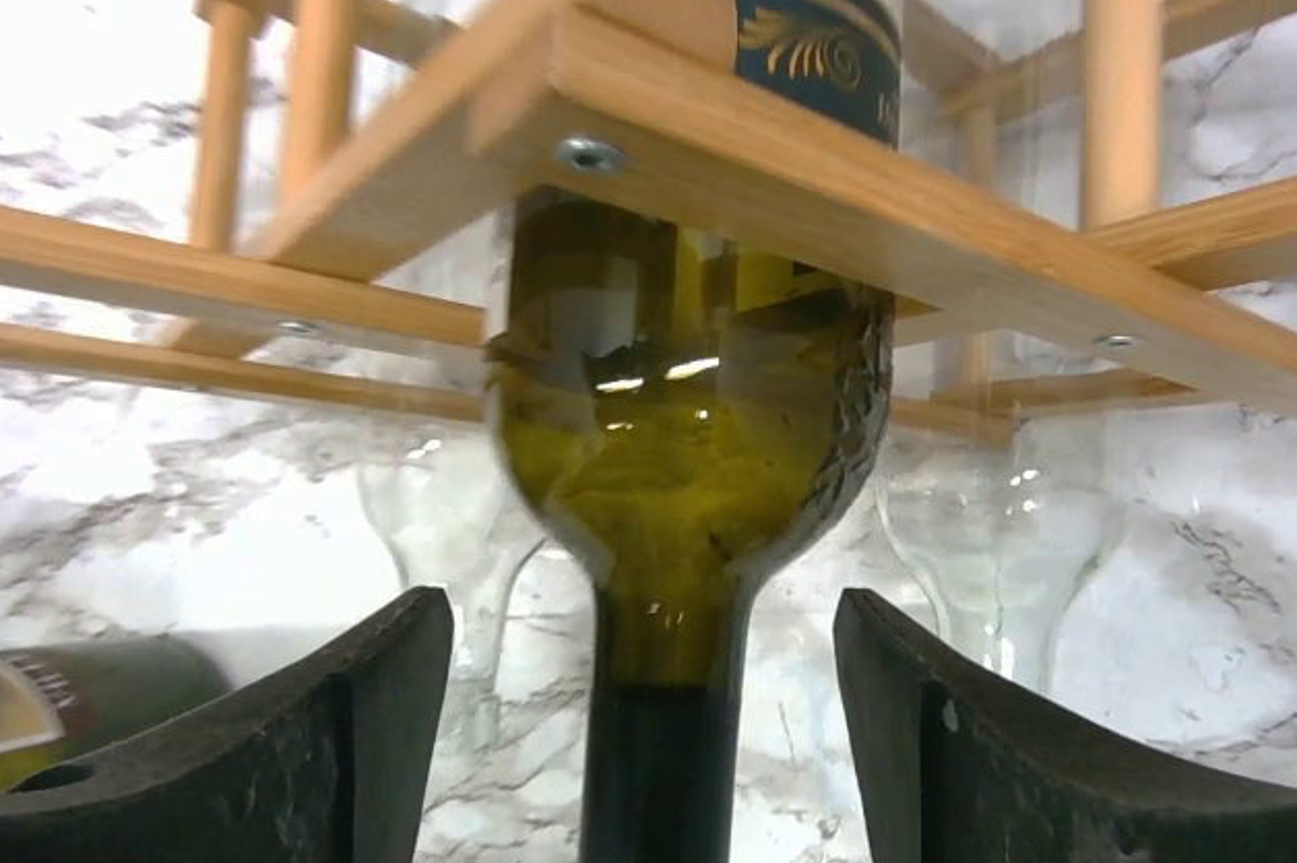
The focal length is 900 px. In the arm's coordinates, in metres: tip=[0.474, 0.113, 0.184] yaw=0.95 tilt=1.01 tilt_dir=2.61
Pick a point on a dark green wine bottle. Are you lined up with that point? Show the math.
Dark green wine bottle: pixel (686, 438)
Going straight down, the gripper lands at: (646, 608)
Offset right in the image ≈ 0.009 m
Offset up in the image ≈ 0.027 m
Image right, in the arm's axes = (cos(yaw), sin(yaw)) = (cos(0.95), sin(0.95)) = (0.582, 0.813)
Image up, in the arm's axes = (-sin(yaw), cos(yaw)) = (-0.813, 0.582)
Move = offset right * image right + offset up * image up = 0.009 * (0.582, 0.813) + 0.027 * (-0.813, 0.582) = (-0.017, 0.023) m
New position = tip + move = (0.474, 0.113) + (-0.017, 0.023) = (0.457, 0.136) m
Length of the move = sqrt((-0.017)^2 + 0.023^2) = 0.029 m
Lined up (within 0.02 m)? 0.029 >= 0.02, so no
